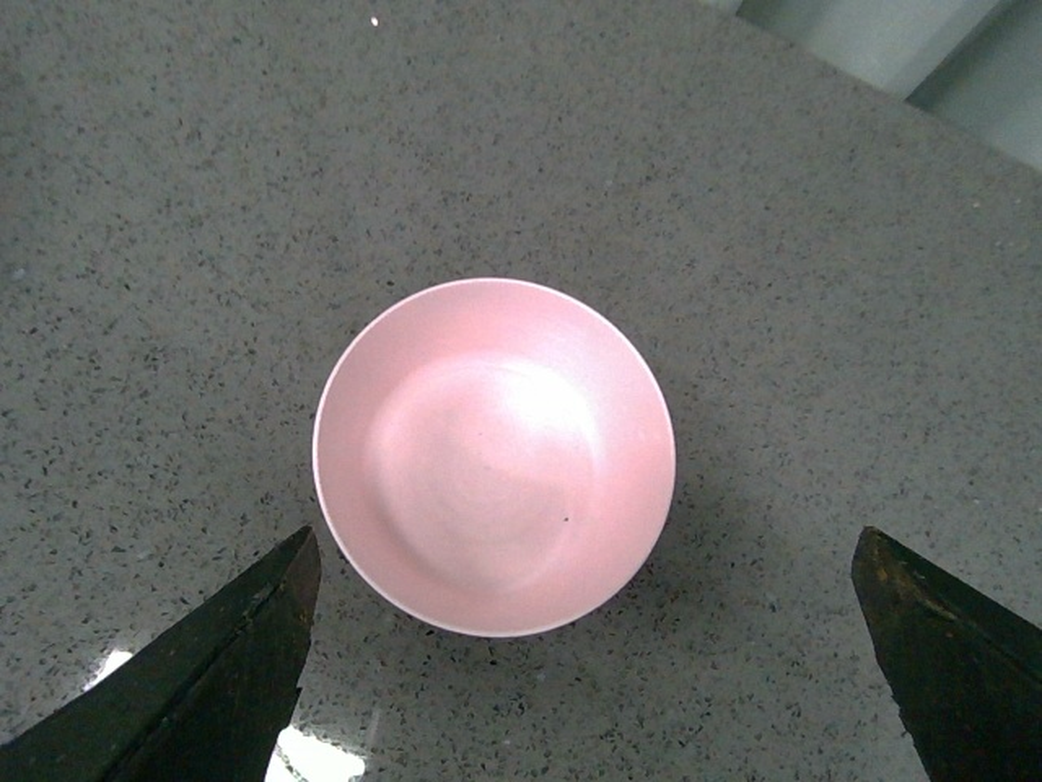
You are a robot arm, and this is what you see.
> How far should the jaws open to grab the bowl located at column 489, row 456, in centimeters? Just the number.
12.0
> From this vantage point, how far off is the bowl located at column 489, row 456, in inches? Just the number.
10.1
